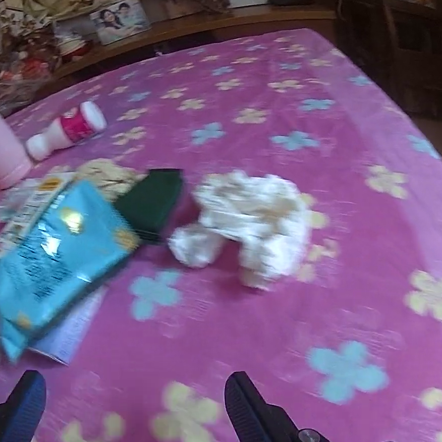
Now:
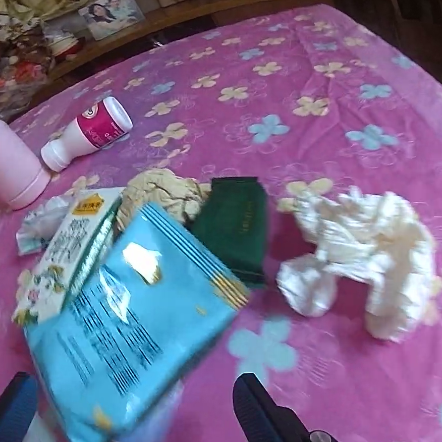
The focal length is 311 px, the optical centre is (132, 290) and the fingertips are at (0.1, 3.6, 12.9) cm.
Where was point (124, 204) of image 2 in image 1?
[73, 182]
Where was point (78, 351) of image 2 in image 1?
[17, 275]
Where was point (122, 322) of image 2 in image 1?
[50, 257]
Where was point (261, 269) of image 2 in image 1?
[158, 230]
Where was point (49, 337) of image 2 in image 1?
[0, 267]
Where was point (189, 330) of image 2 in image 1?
[93, 264]
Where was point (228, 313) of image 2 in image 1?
[121, 254]
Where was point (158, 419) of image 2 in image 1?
[68, 333]
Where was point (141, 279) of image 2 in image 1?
[69, 230]
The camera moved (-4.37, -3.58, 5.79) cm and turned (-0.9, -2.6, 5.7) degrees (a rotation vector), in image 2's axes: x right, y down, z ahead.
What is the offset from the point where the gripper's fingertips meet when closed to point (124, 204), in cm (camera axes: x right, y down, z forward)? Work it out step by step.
In image 1: (73, 182)
Lens distortion: too large to triangulate
Estimated depth ≈ 19.7 cm
Right of the camera ≈ -0.5 cm
Down from the camera ≈ -5.6 cm
Offset = (right, down, depth) − fingertips = (-0.5, -5.6, 19.7) − (0.1, 3.6, 12.9) = (-0.6, -9.2, 6.8) cm
Between the fingers? no
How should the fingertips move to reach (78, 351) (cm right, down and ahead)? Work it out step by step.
In image 1: (17, 275)
Lens distortion: small
With the camera's turn undone = (17, 275) rotated by (0.9, 2.6, -5.7) degrees = (32, 281)
Disparity in y = 281 − 351 = -70 px
Pixels from centre = 281 − 290 = -9 px
Depth = (focal length × move down − pixels from centre × move ahead) ÷ disparity = (311 × (-3.58) − (-9) × 5.79) ÷ (-70) = (-1113.38 − (-52.11)) ÷ (-70) = -1061.27 ÷ (-70) = 15.2 cm
Right of the camera = (x − centre x) × depth ÷ focal length = (78 − 132) × 15.2 ÷ 311 = -2.6 cm
Down from the camera = (y − centre y) × depth ÷ focal length = (351 − 290) × 15.2 ÷ 311 = 3.0 cm
Offset = (right, down, depth) − fingertips = (-2.6, 3.0, 15.2) − (0.1, 3.6, 12.9) = (-2.7, -0.6, 2.3) cm
Between the fingers? no
